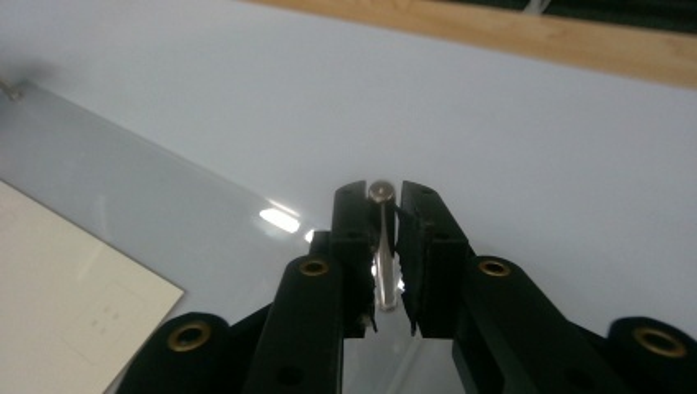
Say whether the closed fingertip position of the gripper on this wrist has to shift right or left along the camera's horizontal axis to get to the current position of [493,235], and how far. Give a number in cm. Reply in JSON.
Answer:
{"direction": "right", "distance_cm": 5.1}

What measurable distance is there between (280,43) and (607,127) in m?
0.213

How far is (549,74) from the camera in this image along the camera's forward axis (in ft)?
0.666

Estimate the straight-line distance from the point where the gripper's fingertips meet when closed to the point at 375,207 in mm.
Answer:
16

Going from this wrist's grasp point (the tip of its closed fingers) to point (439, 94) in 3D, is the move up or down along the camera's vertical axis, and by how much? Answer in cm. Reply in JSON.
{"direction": "up", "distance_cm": 6.5}

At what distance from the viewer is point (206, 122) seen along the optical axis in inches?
8.50

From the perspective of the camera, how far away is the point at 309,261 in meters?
0.075

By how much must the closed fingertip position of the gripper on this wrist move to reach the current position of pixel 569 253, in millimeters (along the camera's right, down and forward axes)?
(77, 16, 25)

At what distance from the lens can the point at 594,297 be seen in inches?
5.00

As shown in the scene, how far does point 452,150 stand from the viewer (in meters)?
0.178

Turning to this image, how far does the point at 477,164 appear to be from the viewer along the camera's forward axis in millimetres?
170

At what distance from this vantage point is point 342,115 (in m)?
0.204

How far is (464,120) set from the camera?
0.620 ft

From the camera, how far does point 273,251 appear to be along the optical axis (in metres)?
0.155

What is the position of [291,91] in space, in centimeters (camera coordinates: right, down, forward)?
(-3.5, -6.6, 22.4)

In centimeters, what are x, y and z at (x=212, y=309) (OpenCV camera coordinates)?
(-5.4, 4.5, 14.2)

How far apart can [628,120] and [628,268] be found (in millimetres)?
85

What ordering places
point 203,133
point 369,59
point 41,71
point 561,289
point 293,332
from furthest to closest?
point 41,71, point 369,59, point 203,133, point 561,289, point 293,332

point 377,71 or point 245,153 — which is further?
point 377,71

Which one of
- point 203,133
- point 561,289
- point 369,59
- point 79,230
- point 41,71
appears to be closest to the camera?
point 561,289

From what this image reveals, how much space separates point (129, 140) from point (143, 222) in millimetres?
70

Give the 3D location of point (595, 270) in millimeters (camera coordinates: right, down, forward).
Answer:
(93, 28, 133)

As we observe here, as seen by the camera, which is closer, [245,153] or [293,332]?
[293,332]

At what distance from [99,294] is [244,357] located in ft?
0.420

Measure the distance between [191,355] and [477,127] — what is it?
0.171 metres

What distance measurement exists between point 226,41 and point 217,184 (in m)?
0.148
